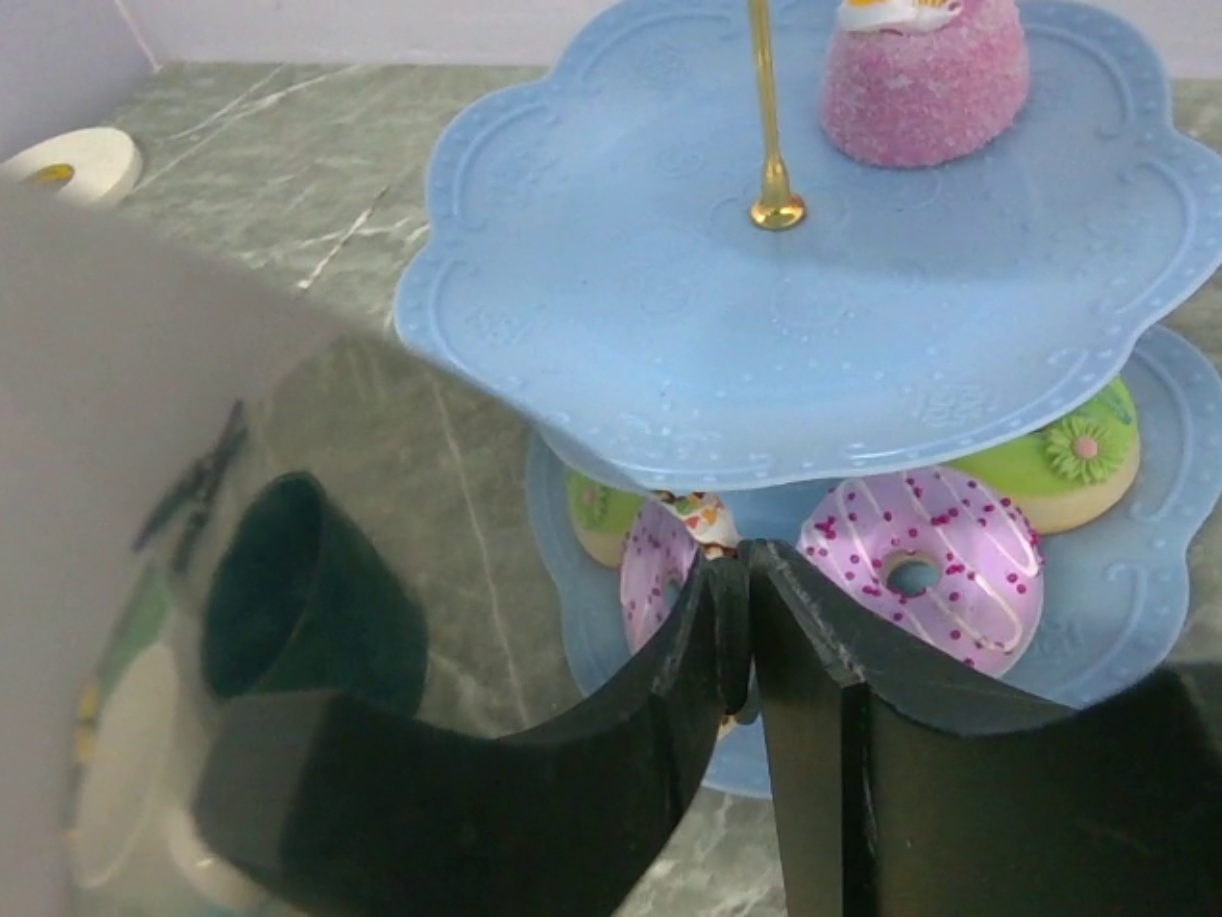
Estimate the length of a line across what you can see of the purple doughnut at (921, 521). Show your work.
Real size ≈ 6.4 cm
Edge pixels: (830, 494), (1040, 610)
Size in pixels = √((1040 - 830)² + (610 - 494)²) = 240 px
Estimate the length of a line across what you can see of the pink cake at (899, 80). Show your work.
Real size ≈ 5.2 cm
Edge pixels: (825, 80), (1028, 80)
Size in pixels = 1028 - 825 = 203 px
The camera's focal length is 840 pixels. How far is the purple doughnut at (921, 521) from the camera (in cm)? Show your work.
Distance from the camera = focal length · real size / size in pixels = 840 · 6.4 / 240 = 22.4 cm
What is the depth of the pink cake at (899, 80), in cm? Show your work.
Distance from the camera = focal length · real size / size in pixels = 840 · 5.2 / 203 = 21.5 cm
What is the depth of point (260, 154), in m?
0.509
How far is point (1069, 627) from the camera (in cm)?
23.5
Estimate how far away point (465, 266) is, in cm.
22.8
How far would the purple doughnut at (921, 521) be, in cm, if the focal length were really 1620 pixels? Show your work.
Distance from the camera = focal length · real size / size in pixels = 1620 · 6.4 / 240 = 43.2 cm
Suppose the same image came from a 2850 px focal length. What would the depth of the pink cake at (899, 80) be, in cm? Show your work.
Distance from the camera = focal length · real size / size in pixels = 2850 · 5.2 / 203 = 73.0 cm
